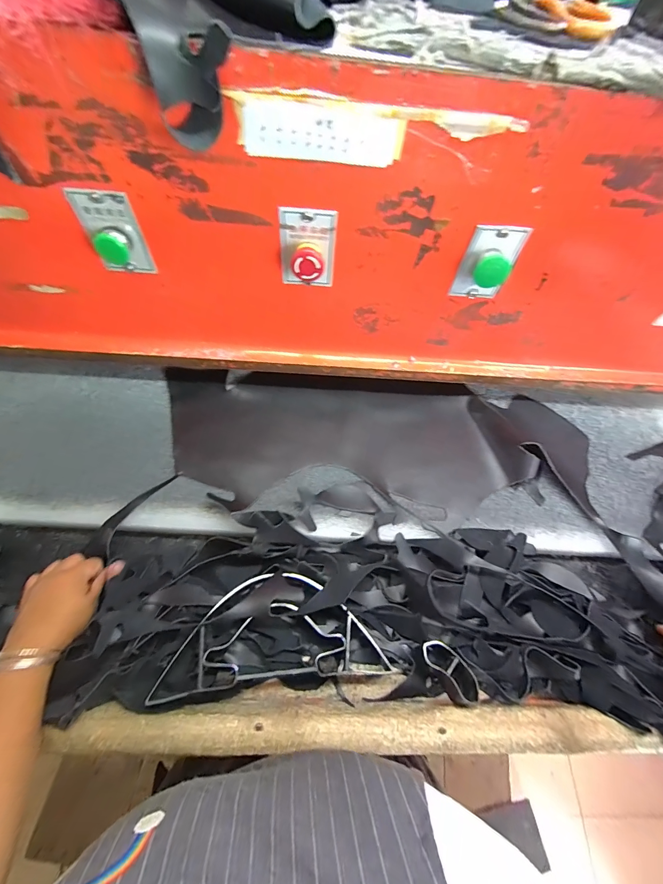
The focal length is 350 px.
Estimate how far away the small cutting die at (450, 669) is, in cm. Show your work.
Edges: (429, 640), (473, 706)
Physical size: about 9.6 cm
Apparent size = sqrt((473 - 429)^2 + (706 - 640)^2) = 79 px
Distance = focal length * physical size / apparent size = 350 * 9.6 / 79 = 42.5 cm
